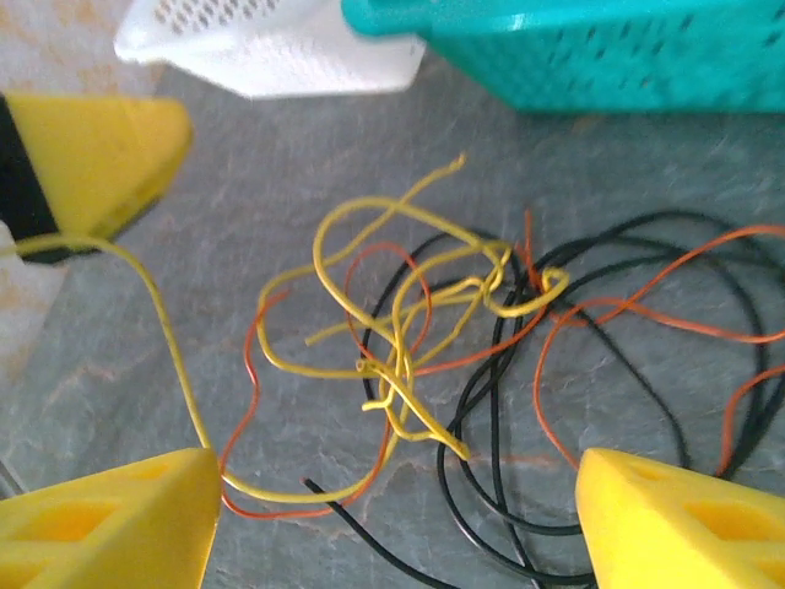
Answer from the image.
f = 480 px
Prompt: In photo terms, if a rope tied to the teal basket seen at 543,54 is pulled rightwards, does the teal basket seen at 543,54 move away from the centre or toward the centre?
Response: away from the centre

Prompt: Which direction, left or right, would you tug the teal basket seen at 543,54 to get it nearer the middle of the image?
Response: left

